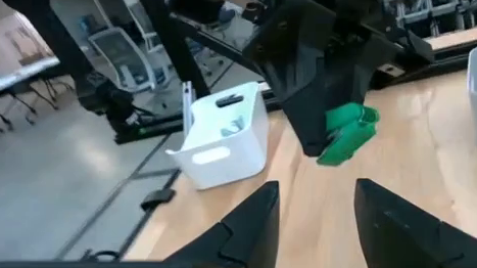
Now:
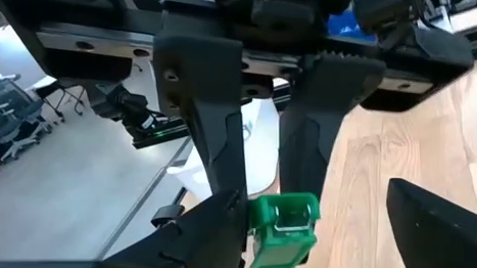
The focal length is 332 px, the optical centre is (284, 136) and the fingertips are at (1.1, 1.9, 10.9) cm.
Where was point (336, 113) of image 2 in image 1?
[368, 71]
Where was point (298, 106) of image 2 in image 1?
[345, 65]
